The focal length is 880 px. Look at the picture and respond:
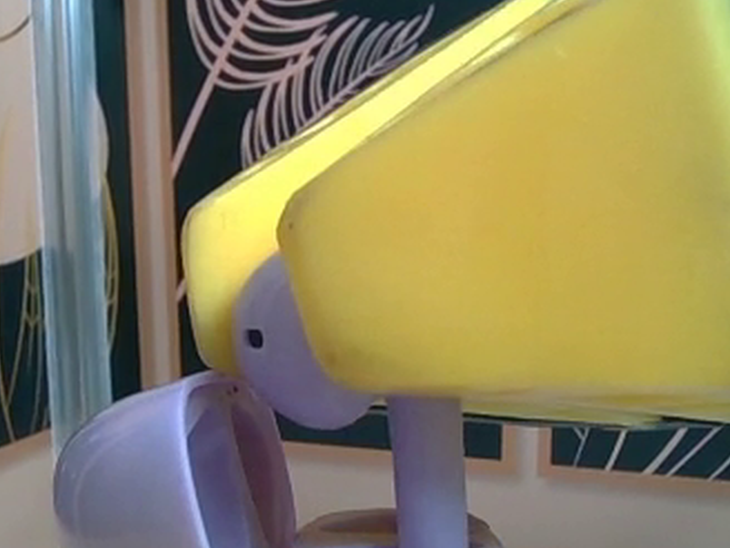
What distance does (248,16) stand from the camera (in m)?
0.780

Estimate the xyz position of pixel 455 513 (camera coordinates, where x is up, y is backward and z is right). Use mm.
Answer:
(-20, -71, 7)

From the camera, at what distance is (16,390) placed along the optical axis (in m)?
0.796

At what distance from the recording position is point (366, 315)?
0.064 metres

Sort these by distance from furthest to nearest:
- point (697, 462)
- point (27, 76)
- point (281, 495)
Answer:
1. point (27, 76)
2. point (697, 462)
3. point (281, 495)

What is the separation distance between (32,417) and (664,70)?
837 mm

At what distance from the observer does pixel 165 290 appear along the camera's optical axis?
83.5 cm

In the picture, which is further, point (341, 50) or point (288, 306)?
point (341, 50)

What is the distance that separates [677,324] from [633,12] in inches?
0.86

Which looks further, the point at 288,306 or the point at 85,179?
the point at 85,179

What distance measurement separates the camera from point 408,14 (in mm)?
734

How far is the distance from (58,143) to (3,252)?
0.117 meters

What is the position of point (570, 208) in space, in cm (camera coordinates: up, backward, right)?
(0.5, -6.2, 1.5)

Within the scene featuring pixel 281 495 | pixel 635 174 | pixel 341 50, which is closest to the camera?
pixel 635 174

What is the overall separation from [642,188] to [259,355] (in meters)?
0.034

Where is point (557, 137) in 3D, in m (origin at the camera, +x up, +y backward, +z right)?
(0.010, -0.062, 0.014)

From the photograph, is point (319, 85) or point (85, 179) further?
point (85, 179)

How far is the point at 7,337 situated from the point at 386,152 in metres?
0.792

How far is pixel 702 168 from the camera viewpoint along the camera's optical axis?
0.061m

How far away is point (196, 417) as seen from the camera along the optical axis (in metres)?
0.072

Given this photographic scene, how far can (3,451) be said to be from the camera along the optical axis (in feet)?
2.561

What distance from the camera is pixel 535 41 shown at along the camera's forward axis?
0.062m
